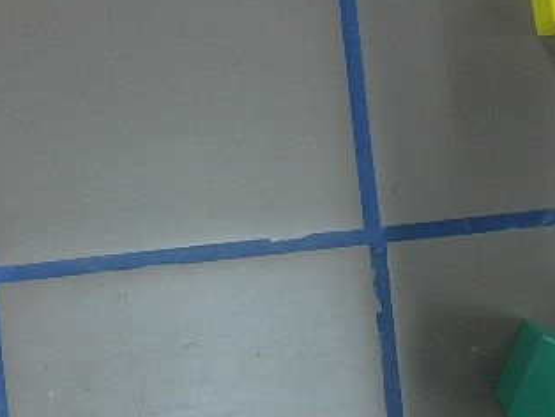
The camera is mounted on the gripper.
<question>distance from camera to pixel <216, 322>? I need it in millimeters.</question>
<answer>499 mm</answer>
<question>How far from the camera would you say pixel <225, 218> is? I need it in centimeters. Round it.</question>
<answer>49 cm</answer>
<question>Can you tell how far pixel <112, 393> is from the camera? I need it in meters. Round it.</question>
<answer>0.51 m</answer>
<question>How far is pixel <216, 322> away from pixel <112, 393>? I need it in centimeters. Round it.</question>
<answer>8 cm</answer>
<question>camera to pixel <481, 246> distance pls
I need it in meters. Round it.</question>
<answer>0.48 m</answer>
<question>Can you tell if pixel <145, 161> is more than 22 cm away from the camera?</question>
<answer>yes</answer>
